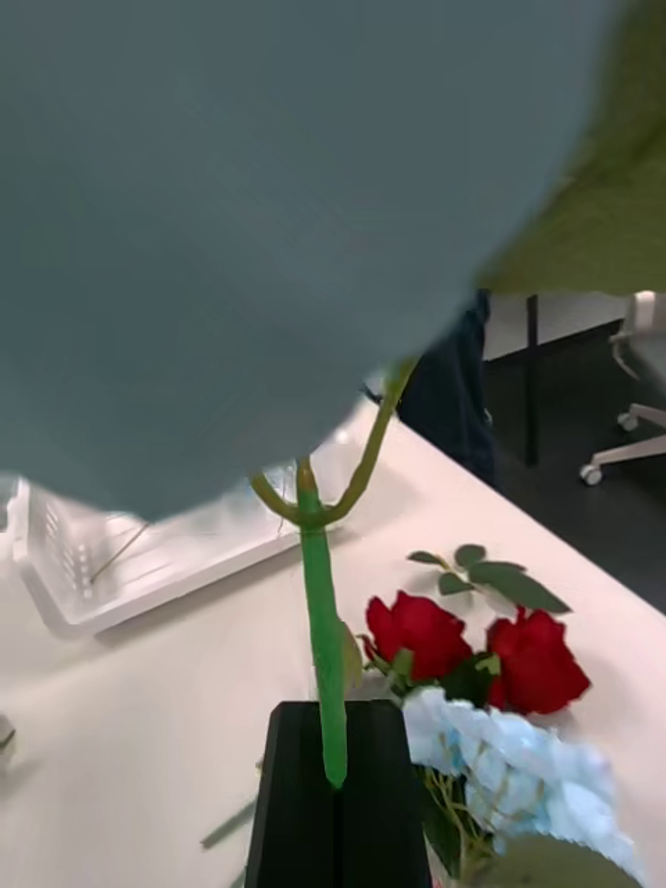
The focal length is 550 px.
camera range to the broad leaf at <507, 580> (mm): 543
length estimate for the broad leaf at <507, 580> (mm): 98
distance between the broad leaf at <507, 580> and the red flower at <534, 658> (mm): 151
sensor-to-red flower at <534, 658> distance (mm): 396
distance camera to the white tray (mm): 627
